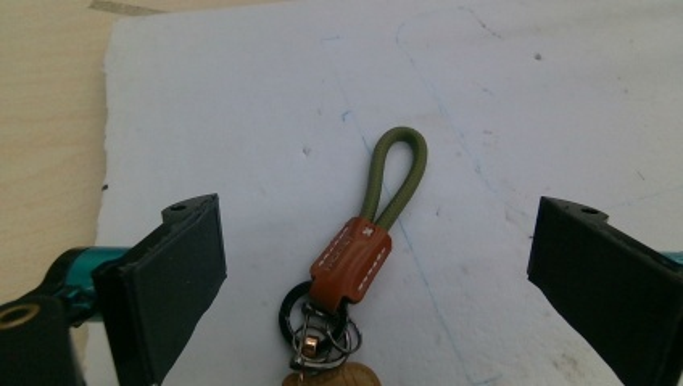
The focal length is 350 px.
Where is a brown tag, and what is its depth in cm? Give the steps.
Pixel: (345, 269)
Edge pixels: (322, 306), (371, 223)
Span in the image = sqrt((371 - 322)^2 + (306 - 223)^2) = 96 px
Actual span ≈ 4.0 cm
Depth = focal length * actual span / span in the image = 350 * 4.0 / 96 = 14.6 cm
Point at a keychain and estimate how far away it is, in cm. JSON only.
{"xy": [326, 340], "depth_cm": 13.3}
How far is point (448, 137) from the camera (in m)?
0.199
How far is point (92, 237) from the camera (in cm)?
17.2
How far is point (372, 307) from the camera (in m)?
0.148
